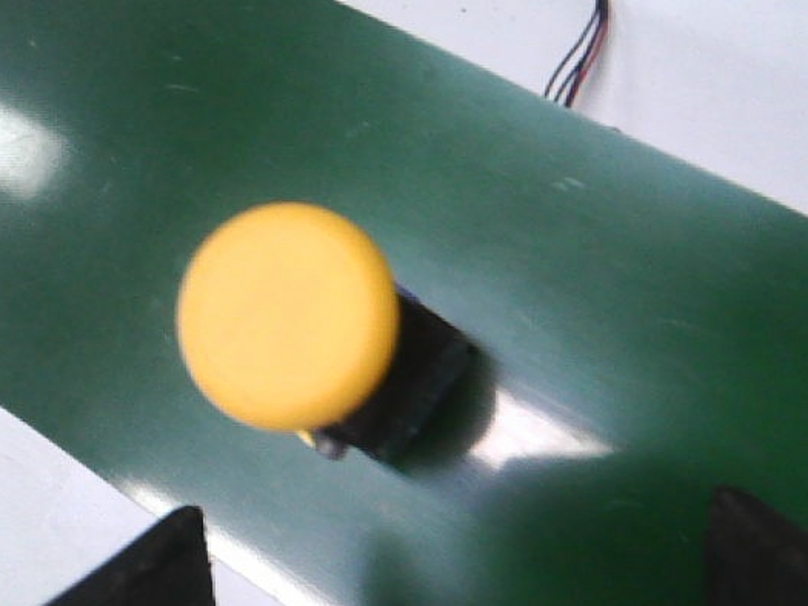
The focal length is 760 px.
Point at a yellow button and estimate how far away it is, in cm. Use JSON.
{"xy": [288, 305], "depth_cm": 12.4}
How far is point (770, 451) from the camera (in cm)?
18.1
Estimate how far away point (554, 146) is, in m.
0.201
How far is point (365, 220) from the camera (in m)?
0.207
